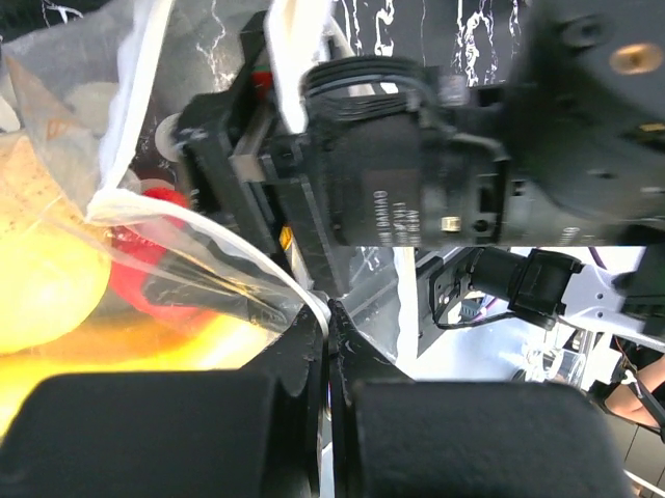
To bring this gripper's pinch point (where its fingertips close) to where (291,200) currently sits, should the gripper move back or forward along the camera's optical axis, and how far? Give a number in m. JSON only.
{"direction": "back", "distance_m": 0.025}

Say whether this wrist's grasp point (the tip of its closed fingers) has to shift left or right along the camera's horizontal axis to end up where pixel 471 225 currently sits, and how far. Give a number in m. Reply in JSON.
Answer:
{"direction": "right", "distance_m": 0.047}

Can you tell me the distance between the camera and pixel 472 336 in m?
0.636

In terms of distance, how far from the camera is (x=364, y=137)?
13.2 centimetres

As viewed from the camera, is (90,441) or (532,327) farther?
(532,327)

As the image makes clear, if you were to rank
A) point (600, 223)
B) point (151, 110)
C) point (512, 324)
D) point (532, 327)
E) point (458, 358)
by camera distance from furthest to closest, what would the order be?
point (532, 327), point (512, 324), point (458, 358), point (151, 110), point (600, 223)

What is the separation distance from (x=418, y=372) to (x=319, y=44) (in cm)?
48.2

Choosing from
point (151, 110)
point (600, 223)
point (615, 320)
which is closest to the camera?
point (600, 223)

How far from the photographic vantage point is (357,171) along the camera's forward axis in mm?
133

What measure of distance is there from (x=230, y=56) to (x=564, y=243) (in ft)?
0.718

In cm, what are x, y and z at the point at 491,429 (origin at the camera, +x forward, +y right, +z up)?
(3.2, 1.3, -1.4)

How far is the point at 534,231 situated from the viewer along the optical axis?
12.9 cm

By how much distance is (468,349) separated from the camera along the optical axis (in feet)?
2.093

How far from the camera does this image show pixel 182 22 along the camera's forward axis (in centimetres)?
22.5

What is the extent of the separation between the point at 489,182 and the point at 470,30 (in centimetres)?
36.6

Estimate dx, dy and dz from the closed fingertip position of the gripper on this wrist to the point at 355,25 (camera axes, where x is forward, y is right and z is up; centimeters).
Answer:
(16.1, 1.9, 19.5)

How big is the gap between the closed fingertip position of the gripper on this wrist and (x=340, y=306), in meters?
0.015

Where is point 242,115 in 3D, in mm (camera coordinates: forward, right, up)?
(120, -27, 41)

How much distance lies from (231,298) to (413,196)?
99 millimetres

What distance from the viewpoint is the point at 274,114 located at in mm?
123

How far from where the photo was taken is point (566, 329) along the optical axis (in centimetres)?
106.3

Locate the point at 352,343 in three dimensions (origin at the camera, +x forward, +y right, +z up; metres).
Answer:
(0.100, 0.005, -0.022)

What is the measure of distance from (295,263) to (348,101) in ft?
0.201

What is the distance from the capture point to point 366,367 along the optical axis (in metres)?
0.085

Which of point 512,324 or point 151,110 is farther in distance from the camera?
point 512,324

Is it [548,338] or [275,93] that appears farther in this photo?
[548,338]

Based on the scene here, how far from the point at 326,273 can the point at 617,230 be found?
9.5 centimetres
